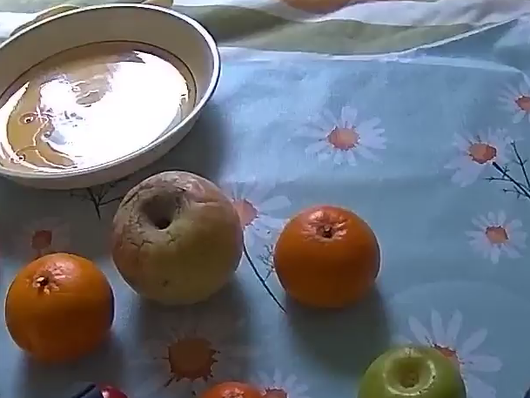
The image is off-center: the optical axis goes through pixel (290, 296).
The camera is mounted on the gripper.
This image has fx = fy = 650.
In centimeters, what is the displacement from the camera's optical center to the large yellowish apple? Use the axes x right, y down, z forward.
(-6.5, -0.1, 32.3)
